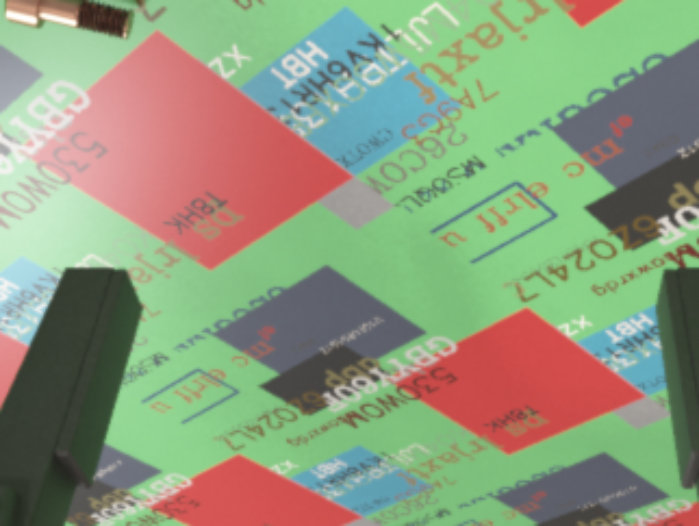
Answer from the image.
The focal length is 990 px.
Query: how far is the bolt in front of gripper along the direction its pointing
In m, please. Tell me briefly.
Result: Looking down the gripper's axis, the fingertips are behind the bolt by 0.106 metres.
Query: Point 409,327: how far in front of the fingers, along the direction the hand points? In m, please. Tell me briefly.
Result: Measured along the approach axis, the fingertips are short of point 409,327 by 0.107 metres.
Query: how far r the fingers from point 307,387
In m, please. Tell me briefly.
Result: The gap from the gripper tips to point 307,387 is around 0.241 metres.
